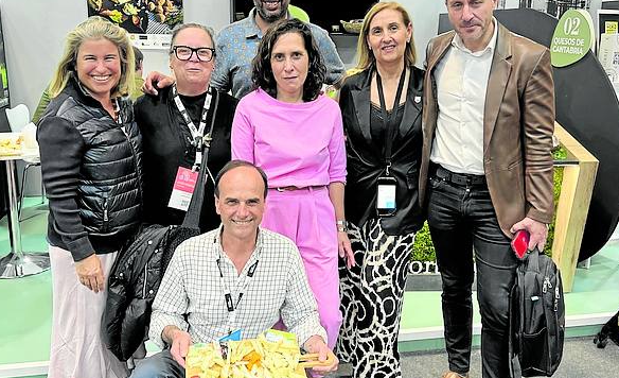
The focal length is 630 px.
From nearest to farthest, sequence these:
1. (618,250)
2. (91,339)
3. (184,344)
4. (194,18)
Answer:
(184,344) < (91,339) < (618,250) < (194,18)

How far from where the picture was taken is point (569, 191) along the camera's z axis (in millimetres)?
3460

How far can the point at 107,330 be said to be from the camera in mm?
2219

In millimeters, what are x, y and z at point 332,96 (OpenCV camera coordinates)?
(107, -432, 2906)

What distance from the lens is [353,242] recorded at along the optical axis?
2.43m

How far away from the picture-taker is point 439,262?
8.09 feet

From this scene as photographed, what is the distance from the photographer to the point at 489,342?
2.37 metres

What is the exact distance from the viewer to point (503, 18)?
3914mm

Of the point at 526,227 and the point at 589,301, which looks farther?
the point at 589,301

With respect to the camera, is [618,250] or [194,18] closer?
[618,250]

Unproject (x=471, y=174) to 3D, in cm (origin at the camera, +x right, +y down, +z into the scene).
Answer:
(57, -5, 220)

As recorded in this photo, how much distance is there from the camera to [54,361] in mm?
2329

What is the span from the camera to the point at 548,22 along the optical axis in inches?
148

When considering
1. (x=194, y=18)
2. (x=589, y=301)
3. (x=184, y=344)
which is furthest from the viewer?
(x=194, y=18)

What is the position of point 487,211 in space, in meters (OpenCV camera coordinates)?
(0.63, 0.08, 2.20)

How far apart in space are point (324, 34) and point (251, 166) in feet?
2.91

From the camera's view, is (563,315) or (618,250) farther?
(618,250)

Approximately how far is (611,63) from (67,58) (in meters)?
3.29

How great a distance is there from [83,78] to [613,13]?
3370 millimetres

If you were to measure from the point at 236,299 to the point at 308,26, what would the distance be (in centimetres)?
107

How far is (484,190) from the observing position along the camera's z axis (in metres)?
2.20

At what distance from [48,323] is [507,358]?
2.25 meters

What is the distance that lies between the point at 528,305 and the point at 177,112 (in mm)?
1410
